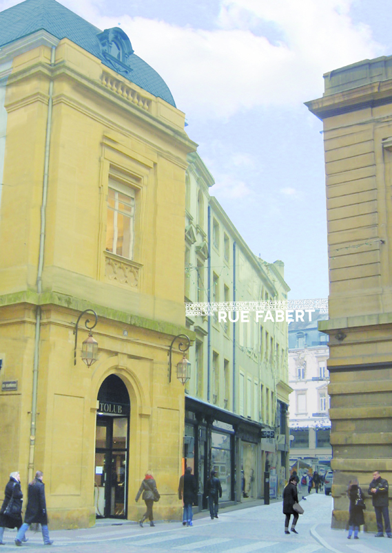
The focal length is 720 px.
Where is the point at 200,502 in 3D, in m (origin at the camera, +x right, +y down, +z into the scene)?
(0.18, 8.65, 27.45)

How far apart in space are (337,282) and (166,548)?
879 centimetres

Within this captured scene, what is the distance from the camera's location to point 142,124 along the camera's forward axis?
883 inches

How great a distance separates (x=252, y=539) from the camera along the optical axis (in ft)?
53.9

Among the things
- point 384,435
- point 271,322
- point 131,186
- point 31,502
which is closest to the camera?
point 31,502

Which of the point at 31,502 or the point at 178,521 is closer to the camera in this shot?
the point at 31,502

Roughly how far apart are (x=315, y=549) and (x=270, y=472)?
28868mm

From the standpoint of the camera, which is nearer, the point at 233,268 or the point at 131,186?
the point at 131,186

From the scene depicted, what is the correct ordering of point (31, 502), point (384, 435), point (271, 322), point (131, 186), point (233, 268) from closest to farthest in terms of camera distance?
point (31, 502) < point (384, 435) < point (131, 186) < point (233, 268) < point (271, 322)

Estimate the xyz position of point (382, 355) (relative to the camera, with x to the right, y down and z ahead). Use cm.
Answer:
(474, 203, 1833)

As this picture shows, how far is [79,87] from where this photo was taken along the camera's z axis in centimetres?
1995

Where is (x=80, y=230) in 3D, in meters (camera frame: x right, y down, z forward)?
(-3.14, -1.24, 19.52)

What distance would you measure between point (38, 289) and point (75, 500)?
5335 millimetres

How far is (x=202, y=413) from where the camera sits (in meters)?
27.7

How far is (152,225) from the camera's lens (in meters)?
22.4

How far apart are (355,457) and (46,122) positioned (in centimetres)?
1204

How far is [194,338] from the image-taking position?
22672 mm

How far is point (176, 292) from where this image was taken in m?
22.9

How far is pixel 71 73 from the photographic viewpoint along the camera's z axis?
63.9 feet

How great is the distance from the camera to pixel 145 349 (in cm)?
2109

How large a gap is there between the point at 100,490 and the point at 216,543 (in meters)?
5.50

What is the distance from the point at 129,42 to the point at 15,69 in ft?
15.7

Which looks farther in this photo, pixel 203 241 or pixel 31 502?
pixel 203 241
